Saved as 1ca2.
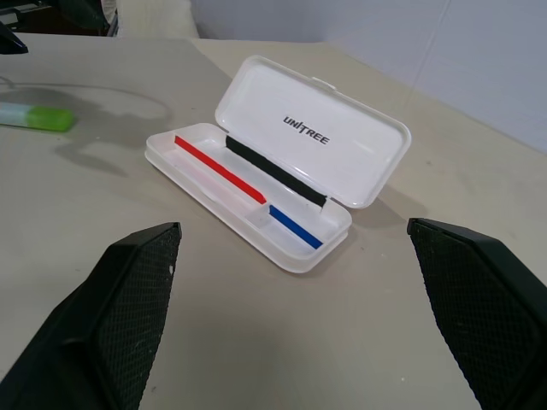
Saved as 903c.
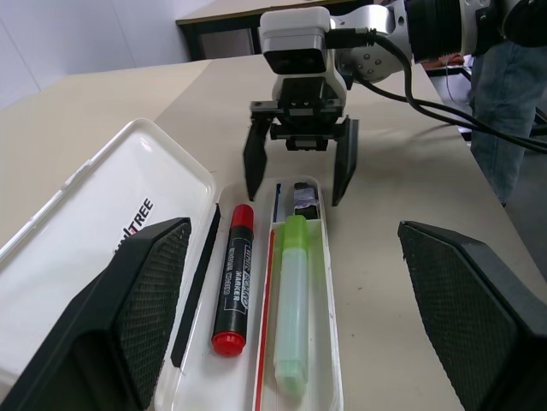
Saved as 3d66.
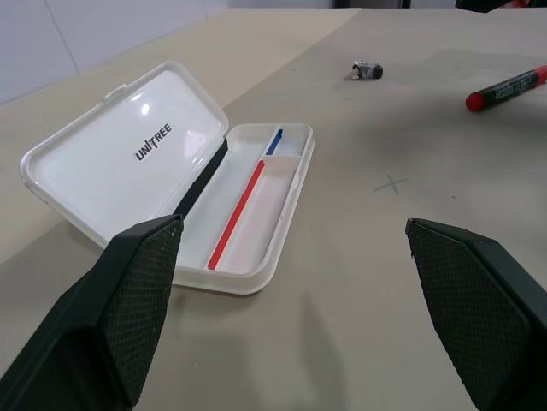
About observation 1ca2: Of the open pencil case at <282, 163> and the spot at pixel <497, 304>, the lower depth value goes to the spot at pixel <497, 304>.
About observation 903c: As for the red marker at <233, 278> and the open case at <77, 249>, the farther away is the red marker.
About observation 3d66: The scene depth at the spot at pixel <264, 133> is 13.6 inches.
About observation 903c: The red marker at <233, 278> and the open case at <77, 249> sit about 3.5 inches from each other.
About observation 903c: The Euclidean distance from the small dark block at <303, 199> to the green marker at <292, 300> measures 4.0 inches.
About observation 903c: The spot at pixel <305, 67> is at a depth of 9.5 inches.
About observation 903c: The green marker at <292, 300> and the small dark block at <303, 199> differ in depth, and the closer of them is the green marker.
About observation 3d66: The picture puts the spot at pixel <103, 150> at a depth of 8.7 inches.
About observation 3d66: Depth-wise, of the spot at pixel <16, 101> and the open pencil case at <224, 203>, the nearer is the open pencil case at <224, 203>.
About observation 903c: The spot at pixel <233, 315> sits 7.5 inches from the camera.
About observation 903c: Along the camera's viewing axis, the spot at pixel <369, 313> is 7.7 inches out.
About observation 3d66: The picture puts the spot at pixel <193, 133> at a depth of 11.3 inches.
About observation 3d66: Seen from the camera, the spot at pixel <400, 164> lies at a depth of 11.6 inches.
